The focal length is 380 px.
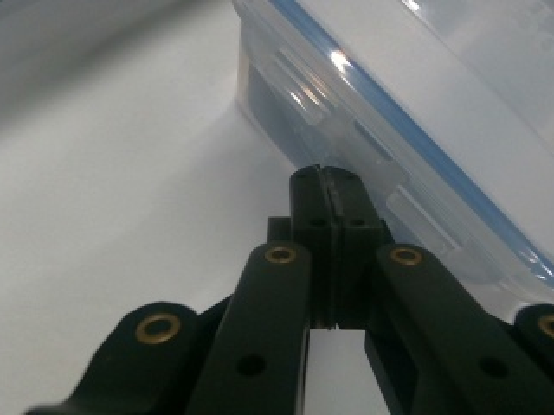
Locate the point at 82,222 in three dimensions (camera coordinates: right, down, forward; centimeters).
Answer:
(-6.5, 0.5, 12.8)

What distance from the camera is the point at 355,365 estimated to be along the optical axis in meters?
0.128

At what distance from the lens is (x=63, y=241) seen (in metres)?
0.125

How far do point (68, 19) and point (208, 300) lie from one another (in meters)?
0.122

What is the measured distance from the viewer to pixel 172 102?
5.78 inches

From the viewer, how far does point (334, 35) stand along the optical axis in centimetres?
16.6

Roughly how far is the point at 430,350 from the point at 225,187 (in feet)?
0.327

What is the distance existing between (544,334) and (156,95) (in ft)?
0.463

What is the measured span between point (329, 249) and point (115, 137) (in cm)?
9.6

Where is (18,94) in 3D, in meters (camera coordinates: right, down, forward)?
(-0.093, -0.041, 0.138)

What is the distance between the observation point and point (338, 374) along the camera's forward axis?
0.413 ft

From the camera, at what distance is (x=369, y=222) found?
8.5 cm

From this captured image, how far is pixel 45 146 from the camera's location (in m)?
0.134

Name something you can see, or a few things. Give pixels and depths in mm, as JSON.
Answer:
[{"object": "blue-edged lid", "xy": [485, 113], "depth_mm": 168}, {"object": "white table", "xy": [87, 197], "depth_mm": 131}]

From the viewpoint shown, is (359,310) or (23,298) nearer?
(359,310)

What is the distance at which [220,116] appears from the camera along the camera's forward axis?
149 millimetres

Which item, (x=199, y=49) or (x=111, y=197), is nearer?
(x=111, y=197)

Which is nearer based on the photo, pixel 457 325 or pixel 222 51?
pixel 457 325
